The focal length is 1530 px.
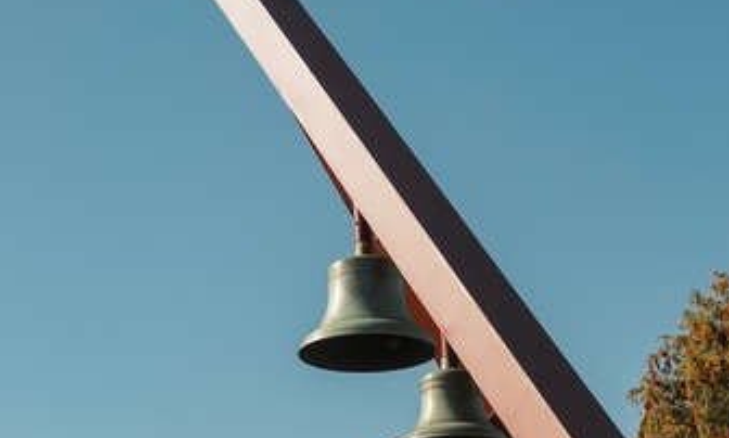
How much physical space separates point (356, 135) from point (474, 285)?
74cm

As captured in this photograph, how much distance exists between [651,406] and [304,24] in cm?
1792

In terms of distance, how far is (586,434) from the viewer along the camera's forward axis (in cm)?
430

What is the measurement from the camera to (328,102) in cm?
528

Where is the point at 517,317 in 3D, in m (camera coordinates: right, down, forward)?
(0.47, 0.30, 4.69)

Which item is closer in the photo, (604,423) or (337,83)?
(604,423)

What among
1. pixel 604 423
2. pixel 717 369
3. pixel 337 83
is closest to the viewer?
pixel 604 423

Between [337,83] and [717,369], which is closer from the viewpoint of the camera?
[337,83]

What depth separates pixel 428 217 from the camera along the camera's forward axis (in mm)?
4908

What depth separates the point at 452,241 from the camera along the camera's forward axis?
484 centimetres

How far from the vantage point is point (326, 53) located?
18.3ft

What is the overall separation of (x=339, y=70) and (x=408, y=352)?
1.04 metres

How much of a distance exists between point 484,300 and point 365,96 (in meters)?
1.06

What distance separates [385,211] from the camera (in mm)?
5018

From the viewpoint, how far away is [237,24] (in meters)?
5.94

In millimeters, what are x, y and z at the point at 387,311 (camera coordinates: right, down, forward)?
(78, 317, 5247)

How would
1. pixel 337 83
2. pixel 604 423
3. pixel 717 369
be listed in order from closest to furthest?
pixel 604 423
pixel 337 83
pixel 717 369

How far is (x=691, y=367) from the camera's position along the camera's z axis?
73.3 feet

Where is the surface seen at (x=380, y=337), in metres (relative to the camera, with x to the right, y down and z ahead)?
(0.06, 0.40, 5.21)

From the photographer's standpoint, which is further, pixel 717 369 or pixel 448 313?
pixel 717 369

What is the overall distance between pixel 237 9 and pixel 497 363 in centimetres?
207

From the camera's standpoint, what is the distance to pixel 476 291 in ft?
15.3

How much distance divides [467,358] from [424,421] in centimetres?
84
